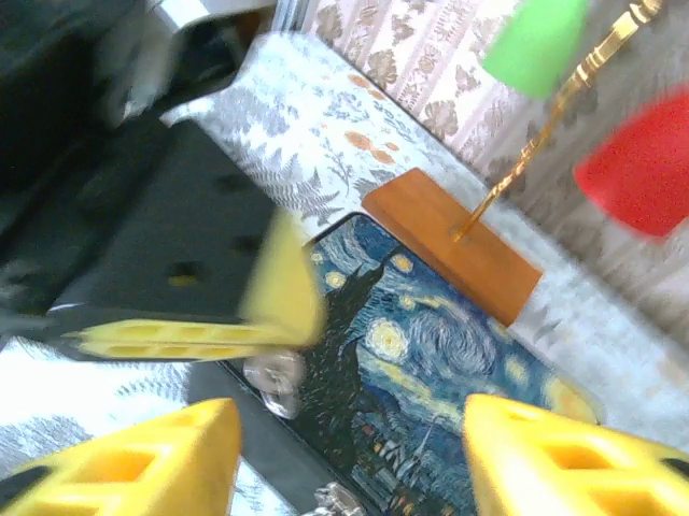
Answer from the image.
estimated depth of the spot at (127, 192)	10 cm
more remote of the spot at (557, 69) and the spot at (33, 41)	the spot at (557, 69)
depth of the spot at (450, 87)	65 cm
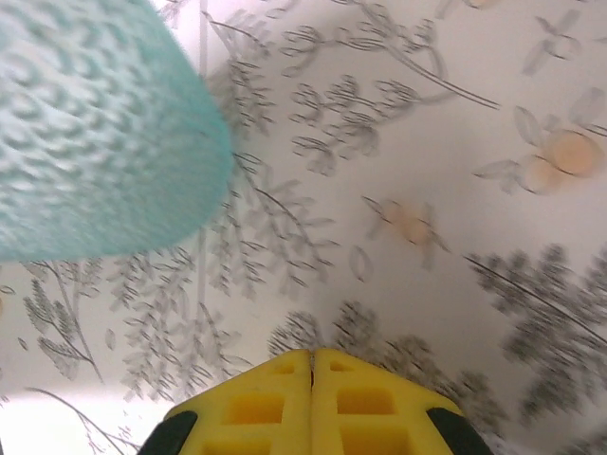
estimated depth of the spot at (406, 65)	11 cm
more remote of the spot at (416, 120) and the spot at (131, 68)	the spot at (416, 120)
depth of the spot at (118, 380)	12 cm
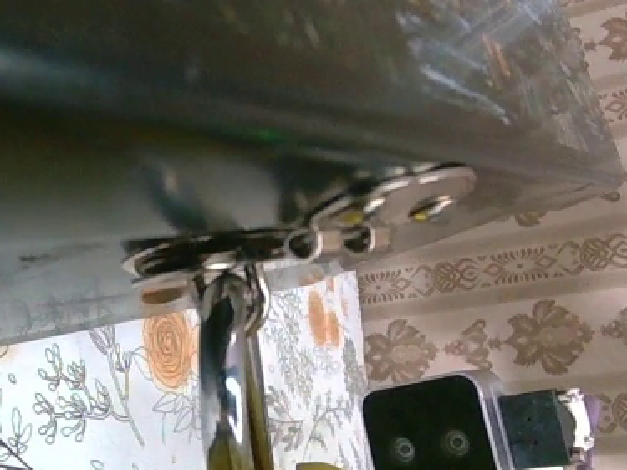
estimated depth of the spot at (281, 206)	7 cm
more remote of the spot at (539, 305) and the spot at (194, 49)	the spot at (539, 305)
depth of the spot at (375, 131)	6 cm
